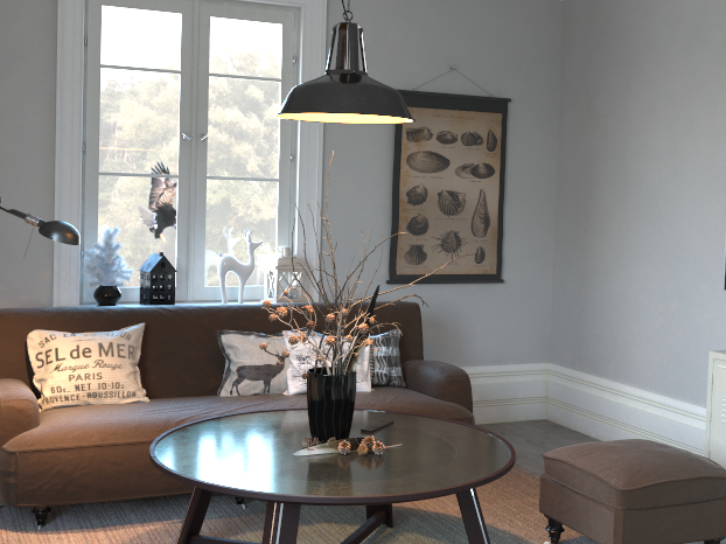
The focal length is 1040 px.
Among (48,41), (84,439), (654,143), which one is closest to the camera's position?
(84,439)

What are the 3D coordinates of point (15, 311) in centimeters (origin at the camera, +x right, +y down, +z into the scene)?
(-157, 17, 478)

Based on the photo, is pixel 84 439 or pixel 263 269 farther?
pixel 263 269

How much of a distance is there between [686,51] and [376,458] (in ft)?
9.92

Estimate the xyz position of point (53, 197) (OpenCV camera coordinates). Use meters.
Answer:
(-1.57, -0.38, 5.34)

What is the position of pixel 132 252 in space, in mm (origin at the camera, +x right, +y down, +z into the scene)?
(-1220, -104, 5562)

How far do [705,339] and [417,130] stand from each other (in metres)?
2.03

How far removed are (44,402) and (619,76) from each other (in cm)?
358

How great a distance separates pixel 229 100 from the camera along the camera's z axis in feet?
18.7

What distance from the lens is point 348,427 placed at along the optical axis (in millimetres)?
3733

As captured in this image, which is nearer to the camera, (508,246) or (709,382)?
(709,382)

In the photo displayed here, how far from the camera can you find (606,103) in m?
6.02

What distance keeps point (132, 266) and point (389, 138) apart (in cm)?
164

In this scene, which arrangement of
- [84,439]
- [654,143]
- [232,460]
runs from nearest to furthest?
1. [232,460]
2. [84,439]
3. [654,143]

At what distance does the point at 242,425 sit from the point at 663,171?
9.24 feet

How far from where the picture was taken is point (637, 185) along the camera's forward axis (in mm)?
5755

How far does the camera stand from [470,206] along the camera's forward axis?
624cm

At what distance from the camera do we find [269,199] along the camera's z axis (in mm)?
5829

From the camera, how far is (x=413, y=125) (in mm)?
6037

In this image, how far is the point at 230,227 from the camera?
5758 mm

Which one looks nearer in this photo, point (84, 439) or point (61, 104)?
point (84, 439)

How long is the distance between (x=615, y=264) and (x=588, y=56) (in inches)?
50.6

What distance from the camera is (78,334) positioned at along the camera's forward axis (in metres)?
4.76
